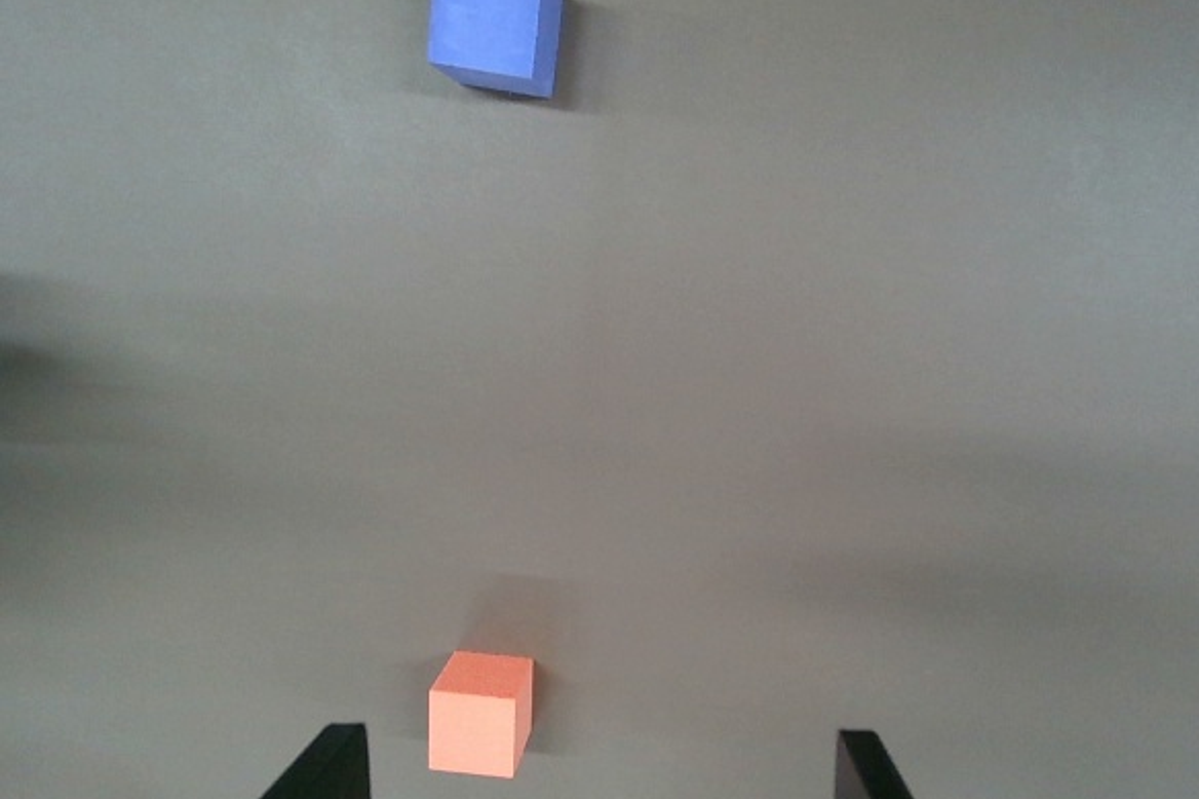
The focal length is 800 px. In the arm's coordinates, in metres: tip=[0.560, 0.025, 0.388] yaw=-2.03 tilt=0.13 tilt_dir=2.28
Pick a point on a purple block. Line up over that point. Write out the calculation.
Purple block: at (497, 23)
Going straight down, the gripper lands at: (669, 410)
Offset right in the picture ≈ -0.089 m
Offset up in the picture ≈ 0.227 m
Picture right, in the arm's axes = (cos(yaw), sin(yaw)) = (cos(-2.03), sin(-2.03)) = (-0.443, -0.896)
Picture up, in the arm's axes = (-sin(yaw), cos(yaw)) = (0.896, -0.443)
Move = offset right × picture right + offset up × picture up = -0.089 × (-0.443, -0.896) + 0.227 × (0.896, -0.443) = (0.243, -0.021) m
New position = tip + move = (0.560, 0.025) + (0.243, -0.021) = (0.803, 0.004) m
Length of the move = √(0.243² + (-0.021)²) = 0.244 m
Lined up already (within 0.02 m)? 0.244 ≥ 0.02, so no
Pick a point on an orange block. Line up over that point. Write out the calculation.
Orange block: at (479, 709)
Going straight down, the gripper lands at: (669, 410)
Offset right in the picture ≈ -0.131 m
Offset up in the picture ≈ -0.200 m
Picture right, in the arm's axes = (cos(yaw), sin(yaw)) = (cos(-2.03), sin(-2.03)) = (-0.443, -0.896)
Picture up, in the arm's axes = (-sin(yaw), cos(yaw)) = (0.896, -0.443)
Move = offset right × picture right + offset up × picture up = -0.131 × (-0.443, -0.896) + (-0.200) × (0.896, -0.443) = (-0.121, 0.206) m
New position = tip + move = (0.560, 0.025) + (-0.121, 0.206) = (0.439, 0.231) m
Length of the move = √((-0.121)² + 0.206²) = 0.239 m
Lined up already (within 0.02 m)? 0.239 ≥ 0.02, so no
